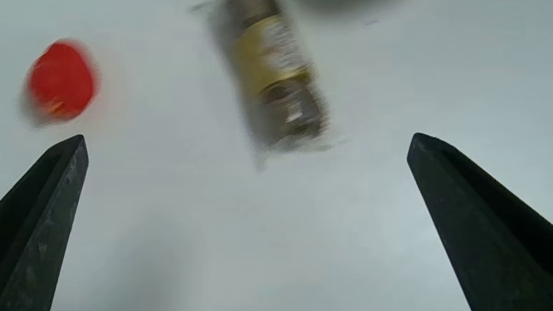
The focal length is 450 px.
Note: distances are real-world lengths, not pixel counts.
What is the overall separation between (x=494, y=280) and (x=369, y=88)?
0.261 m

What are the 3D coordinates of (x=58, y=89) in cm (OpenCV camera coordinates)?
(-14.2, -4.3, 27.4)

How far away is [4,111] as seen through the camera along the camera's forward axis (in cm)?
30.1

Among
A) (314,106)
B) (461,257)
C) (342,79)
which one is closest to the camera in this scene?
(461,257)

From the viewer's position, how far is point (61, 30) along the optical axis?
319 mm

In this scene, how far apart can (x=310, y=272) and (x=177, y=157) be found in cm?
12.0

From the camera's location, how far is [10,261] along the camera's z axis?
71mm

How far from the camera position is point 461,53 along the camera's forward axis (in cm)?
36.1

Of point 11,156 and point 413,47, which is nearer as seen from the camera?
point 11,156

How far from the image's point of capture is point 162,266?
0.968ft

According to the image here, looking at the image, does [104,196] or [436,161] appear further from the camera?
[104,196]

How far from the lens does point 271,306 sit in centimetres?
30.1

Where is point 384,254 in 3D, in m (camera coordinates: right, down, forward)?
(0.073, 0.068, 0.322)

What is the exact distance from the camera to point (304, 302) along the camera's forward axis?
1.003 feet

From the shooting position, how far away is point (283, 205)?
0.317 m

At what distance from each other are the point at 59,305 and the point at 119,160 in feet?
0.346

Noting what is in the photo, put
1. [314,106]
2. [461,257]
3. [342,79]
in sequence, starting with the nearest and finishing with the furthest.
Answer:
[461,257], [314,106], [342,79]

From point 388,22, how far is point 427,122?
0.268 feet

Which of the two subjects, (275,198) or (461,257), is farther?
(275,198)

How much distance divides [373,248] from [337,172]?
0.058 metres

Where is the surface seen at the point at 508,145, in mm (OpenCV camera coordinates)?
(166, -7, 352)

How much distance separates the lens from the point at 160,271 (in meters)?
0.294

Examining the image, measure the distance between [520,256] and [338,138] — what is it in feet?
0.809
